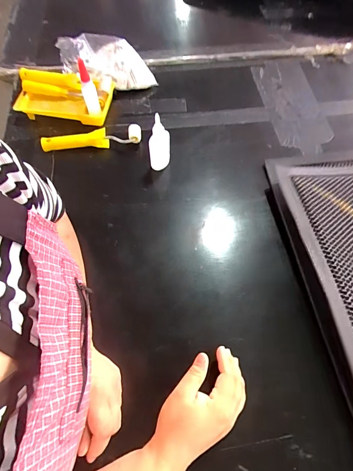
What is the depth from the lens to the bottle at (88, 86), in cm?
58.7
